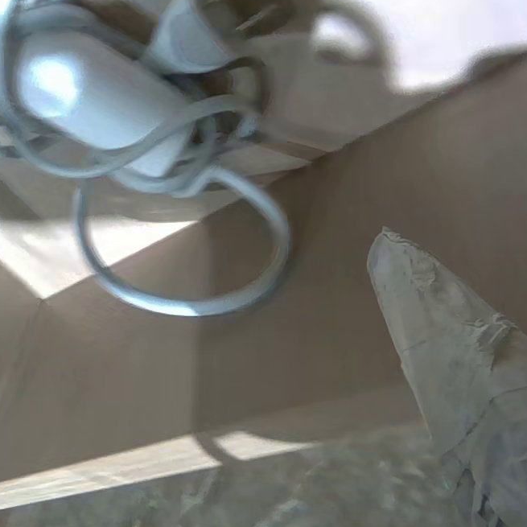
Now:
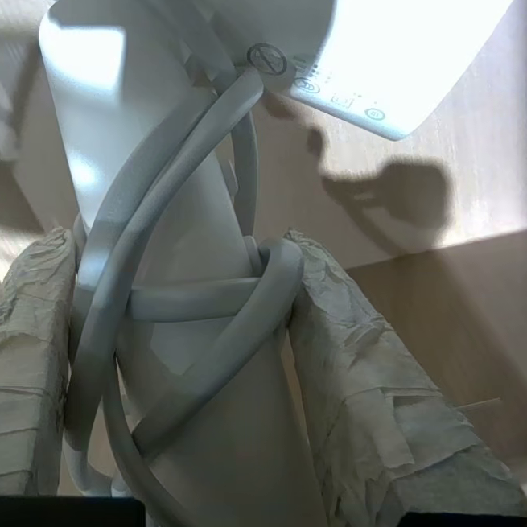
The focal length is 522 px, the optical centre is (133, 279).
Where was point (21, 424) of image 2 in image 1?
on the gripper
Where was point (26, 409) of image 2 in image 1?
on the gripper
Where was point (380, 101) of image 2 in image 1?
out of view
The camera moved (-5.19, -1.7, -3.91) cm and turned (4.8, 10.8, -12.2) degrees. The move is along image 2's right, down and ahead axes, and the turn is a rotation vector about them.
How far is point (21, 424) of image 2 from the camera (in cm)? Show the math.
Same point in image 1: it moves with the camera, so can't triangulate
Depth by eye ~ 7.8 cm
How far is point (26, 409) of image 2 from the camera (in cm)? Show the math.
Same point in image 1: it moves with the camera, so can't triangulate
Depth by eye ~ 8.1 cm
